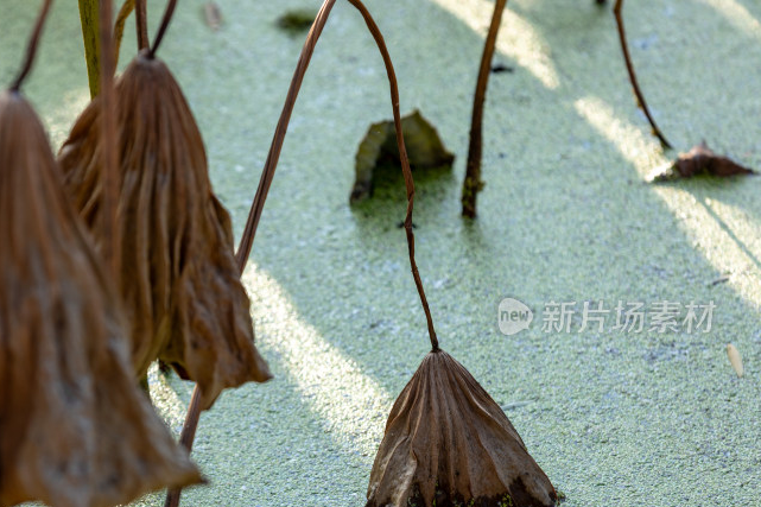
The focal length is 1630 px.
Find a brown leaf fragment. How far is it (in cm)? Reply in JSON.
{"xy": [10, 355], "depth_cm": 88.8}
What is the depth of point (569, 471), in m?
1.347
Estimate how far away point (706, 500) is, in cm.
131.1
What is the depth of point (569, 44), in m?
1.947
